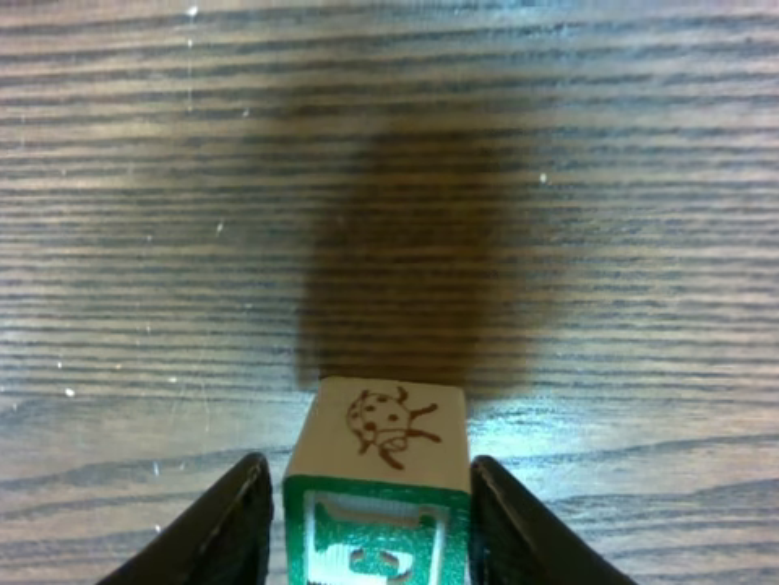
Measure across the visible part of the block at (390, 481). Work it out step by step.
Actual size ~ 2.9 cm
Endpoints: (284, 481), (468, 481)
Size in the image = 468 - 284 = 184 px
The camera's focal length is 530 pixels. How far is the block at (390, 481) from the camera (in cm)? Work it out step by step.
Depth = focal length * actual size / size in the image = 530 * 2.9 / 184 = 8.4 cm
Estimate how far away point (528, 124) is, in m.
0.09
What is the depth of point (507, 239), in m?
0.10
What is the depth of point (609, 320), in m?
0.10
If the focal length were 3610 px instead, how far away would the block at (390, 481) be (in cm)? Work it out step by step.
Depth = focal length * actual size / size in the image = 3610 * 2.9 / 184 = 56.9 cm
